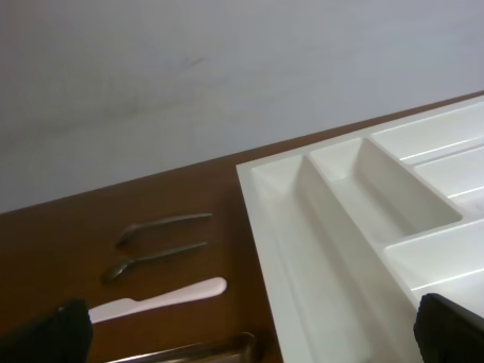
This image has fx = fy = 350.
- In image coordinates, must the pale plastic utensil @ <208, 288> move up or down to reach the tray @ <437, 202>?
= up
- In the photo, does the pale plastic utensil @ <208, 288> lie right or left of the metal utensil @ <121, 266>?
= right
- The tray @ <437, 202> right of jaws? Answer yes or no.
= Yes.
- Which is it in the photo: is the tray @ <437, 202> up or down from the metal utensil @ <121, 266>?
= up
